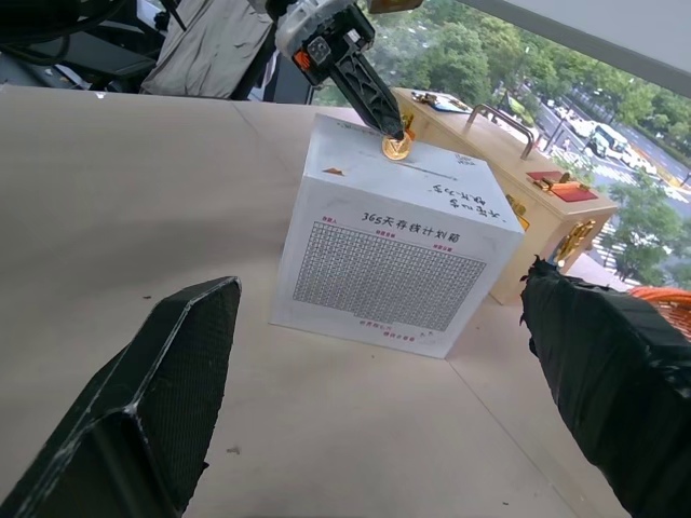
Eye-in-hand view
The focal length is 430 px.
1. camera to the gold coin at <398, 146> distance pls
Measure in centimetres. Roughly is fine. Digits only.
35
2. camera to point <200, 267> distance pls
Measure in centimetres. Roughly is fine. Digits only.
38
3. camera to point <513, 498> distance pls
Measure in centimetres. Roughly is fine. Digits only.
29
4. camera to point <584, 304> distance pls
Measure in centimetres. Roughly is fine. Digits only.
8
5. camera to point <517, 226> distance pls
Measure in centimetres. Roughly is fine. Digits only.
32
